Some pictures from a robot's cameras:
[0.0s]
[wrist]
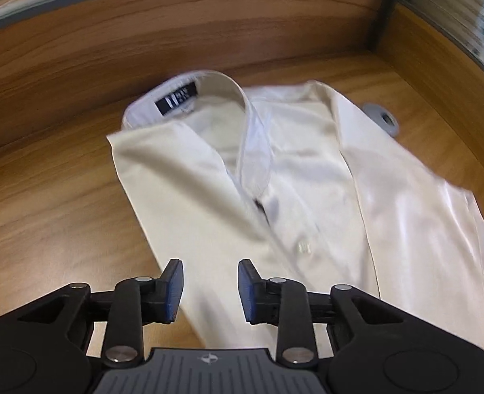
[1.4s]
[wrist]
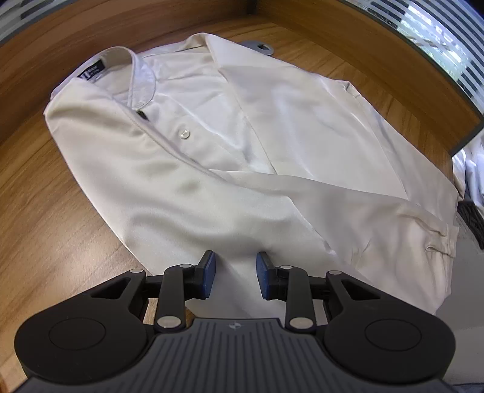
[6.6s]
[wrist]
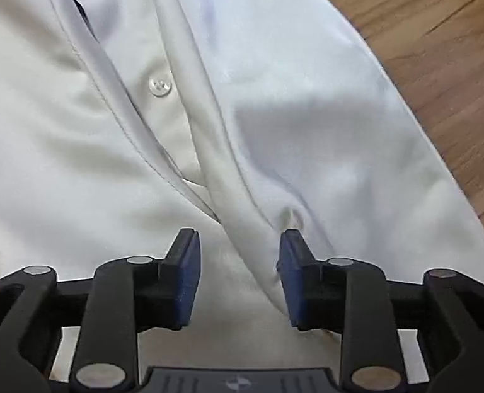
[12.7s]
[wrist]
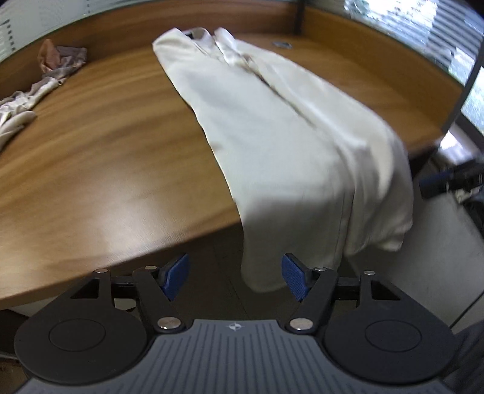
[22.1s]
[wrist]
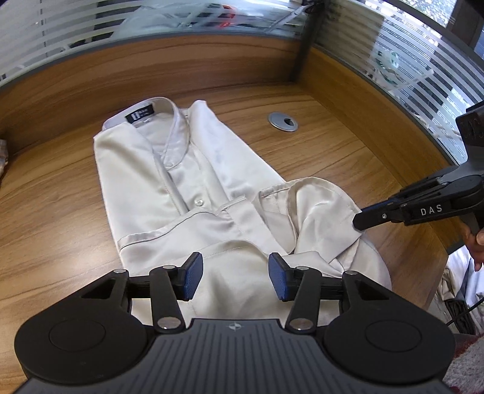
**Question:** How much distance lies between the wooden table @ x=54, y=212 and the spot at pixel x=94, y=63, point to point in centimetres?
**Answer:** 24.6

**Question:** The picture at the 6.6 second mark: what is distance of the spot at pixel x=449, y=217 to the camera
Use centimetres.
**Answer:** 24.2

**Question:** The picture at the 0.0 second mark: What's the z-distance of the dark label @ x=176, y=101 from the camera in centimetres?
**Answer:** 30.2

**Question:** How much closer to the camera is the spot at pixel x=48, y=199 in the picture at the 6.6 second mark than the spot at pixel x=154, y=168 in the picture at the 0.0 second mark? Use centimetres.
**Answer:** 7.3

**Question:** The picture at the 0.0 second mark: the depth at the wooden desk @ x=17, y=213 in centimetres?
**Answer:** 21.5

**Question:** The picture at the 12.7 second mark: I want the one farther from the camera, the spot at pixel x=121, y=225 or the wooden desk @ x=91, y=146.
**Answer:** wooden desk @ x=91, y=146

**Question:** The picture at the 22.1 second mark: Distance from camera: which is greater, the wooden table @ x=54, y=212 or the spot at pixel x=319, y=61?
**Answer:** spot at pixel x=319, y=61

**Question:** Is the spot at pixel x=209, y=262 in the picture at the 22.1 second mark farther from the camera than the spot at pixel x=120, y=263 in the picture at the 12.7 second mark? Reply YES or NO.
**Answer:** YES

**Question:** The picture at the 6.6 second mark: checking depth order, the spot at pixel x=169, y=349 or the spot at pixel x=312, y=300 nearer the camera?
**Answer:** spot at pixel x=312, y=300

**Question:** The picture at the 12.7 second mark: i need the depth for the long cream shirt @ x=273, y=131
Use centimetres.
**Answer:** 22.7

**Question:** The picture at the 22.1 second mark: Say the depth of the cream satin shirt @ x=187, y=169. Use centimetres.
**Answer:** 29.3

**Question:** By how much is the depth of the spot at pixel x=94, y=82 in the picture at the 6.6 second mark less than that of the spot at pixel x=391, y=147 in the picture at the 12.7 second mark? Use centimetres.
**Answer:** 3.7

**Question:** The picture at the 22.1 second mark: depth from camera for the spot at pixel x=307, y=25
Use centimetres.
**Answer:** 41.6

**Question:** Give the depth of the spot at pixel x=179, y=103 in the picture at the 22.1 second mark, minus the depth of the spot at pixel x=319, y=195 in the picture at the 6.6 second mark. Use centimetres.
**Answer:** 19.7

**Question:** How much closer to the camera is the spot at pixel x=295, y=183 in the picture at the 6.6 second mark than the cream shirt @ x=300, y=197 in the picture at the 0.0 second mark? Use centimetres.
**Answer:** 8.0

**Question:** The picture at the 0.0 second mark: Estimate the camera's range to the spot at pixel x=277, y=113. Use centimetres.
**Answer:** 32.9

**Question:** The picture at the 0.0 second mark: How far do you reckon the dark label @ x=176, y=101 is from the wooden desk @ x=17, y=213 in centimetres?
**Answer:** 19.6

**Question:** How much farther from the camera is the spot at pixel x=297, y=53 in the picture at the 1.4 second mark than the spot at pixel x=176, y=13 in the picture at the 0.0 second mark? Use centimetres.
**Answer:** 9.1

